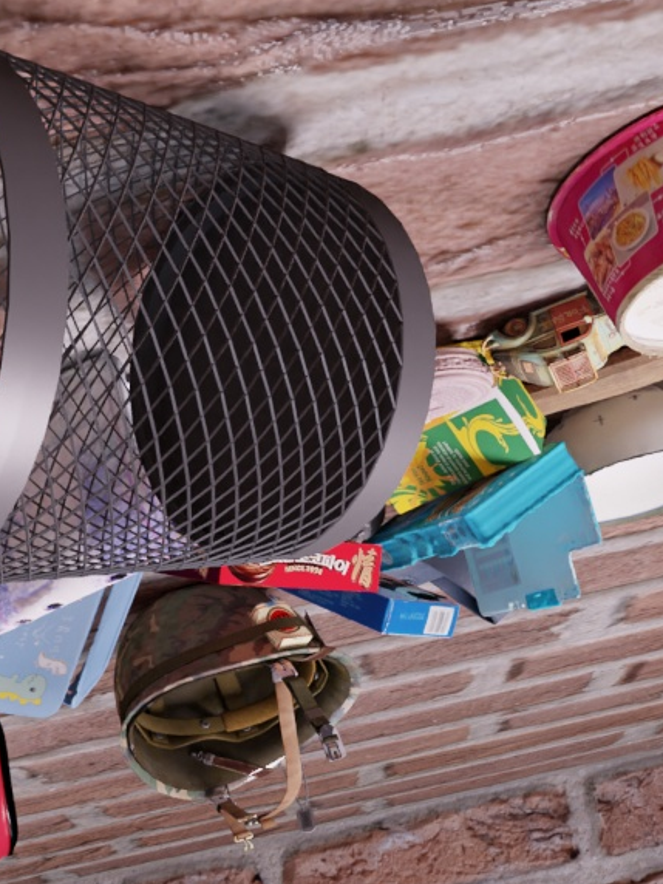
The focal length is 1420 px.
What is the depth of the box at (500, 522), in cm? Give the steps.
Endpoints: (384, 575), (585, 478)
Real size ≈ 16.7 cm
Apparent size = √((585 - 384)² + (575 - 478)²) = 223 px
Depth = focal length × real size / apparent size = 1420 × 16.7 / 223 = 106.3 cm
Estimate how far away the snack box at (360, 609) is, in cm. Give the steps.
Endpoints: (283, 590), (455, 602)
Real size ≈ 14.5 cm
Apparent size = √((455 - 283)² + (602 - 590)²) = 172 px
Depth = focal length × real size / apparent size = 1420 × 14.5 / 172 = 119.7 cm
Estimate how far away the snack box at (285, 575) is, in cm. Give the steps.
Endpoints: (167, 573), (381, 572)
Real size ≈ 16.3 cm
Apparent size = √((381 - 167)² + (573 - 572)²) = 214 px
Depth = focal length × real size / apparent size = 1420 × 16.3 / 214 = 108.2 cm
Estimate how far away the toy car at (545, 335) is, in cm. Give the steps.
Endpoints: (503, 368), (615, 325)
Real size ≈ 7.5 cm
Apparent size = √((615 - 503)² + (368 - 325)²) = 120 px
Depth = focal length × real size / apparent size = 1420 × 7.5 / 120 = 88.8 cm
